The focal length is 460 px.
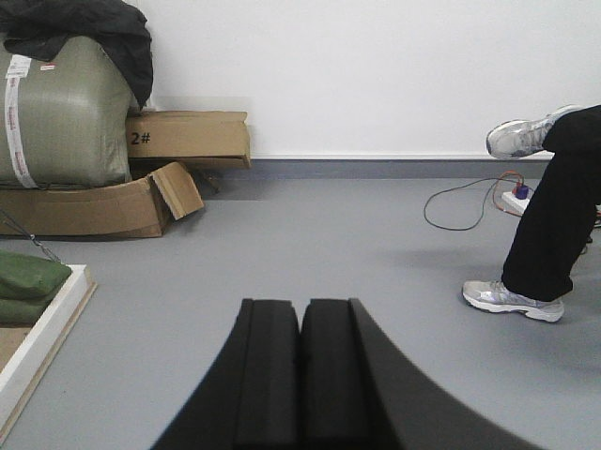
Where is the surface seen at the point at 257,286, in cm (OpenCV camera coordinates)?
(-14.5, 26.5, 159.9)

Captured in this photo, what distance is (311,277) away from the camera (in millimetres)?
1640

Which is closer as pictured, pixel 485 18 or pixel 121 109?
pixel 121 109

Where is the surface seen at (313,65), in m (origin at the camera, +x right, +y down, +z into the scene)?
(0.060, -0.643, 2.060)

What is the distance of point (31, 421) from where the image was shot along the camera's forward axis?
44.84 inches

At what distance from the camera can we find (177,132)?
1965 millimetres

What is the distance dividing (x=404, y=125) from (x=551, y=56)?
2.202 feet

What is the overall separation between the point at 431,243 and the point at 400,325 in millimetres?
511

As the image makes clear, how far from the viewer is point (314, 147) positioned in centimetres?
227.9

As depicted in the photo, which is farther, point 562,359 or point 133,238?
point 133,238

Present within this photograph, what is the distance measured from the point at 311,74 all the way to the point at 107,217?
1057 millimetres

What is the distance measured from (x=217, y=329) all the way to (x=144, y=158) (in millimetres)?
898

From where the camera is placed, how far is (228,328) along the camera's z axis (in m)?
1.39

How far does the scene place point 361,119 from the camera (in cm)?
219.2

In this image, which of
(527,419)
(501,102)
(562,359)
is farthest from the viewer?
(501,102)

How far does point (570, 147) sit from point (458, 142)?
1.07 metres

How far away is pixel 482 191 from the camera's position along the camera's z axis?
2231 mm

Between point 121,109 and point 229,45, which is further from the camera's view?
point 229,45

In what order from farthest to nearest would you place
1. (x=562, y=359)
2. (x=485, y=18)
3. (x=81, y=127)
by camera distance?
(x=485, y=18) → (x=81, y=127) → (x=562, y=359)

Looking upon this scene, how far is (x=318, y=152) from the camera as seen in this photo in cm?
229.1

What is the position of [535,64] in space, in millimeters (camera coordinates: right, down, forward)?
(1025, -635, 2032)

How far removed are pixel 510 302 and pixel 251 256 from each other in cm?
90.2

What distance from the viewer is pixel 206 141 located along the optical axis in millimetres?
1960
